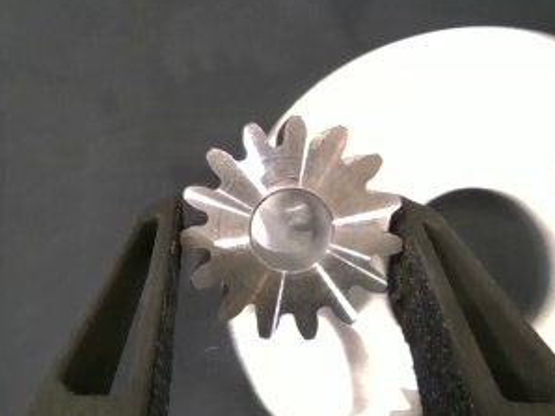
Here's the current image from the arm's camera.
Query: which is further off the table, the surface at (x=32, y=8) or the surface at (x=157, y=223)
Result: surface at (x=157, y=223)
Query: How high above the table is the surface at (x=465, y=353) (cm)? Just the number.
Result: 9.6
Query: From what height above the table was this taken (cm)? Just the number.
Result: 17.8
